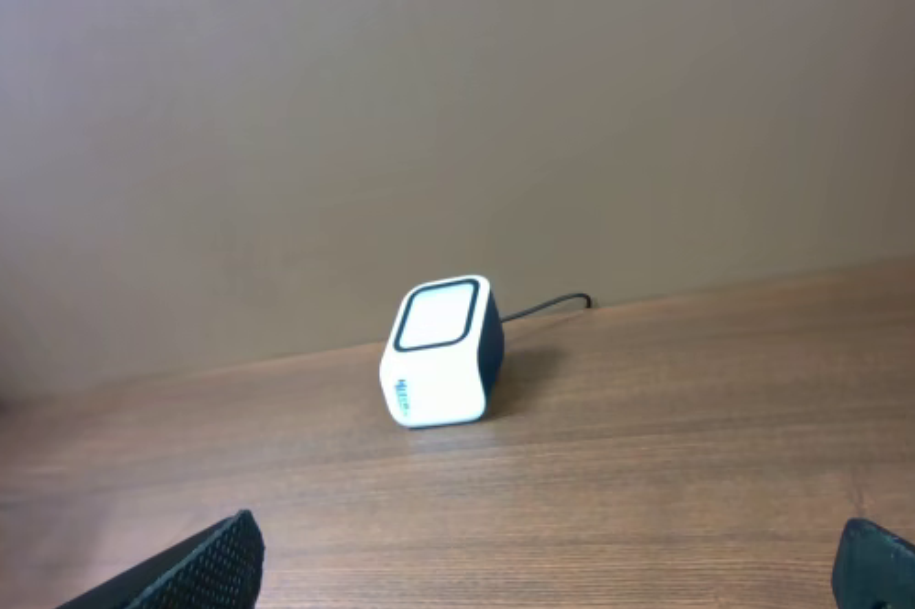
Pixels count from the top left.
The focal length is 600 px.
jaw tips to the white barcode scanner forward along the tool axis	37 cm.
the white barcode scanner L/R of the fingertips	Left.
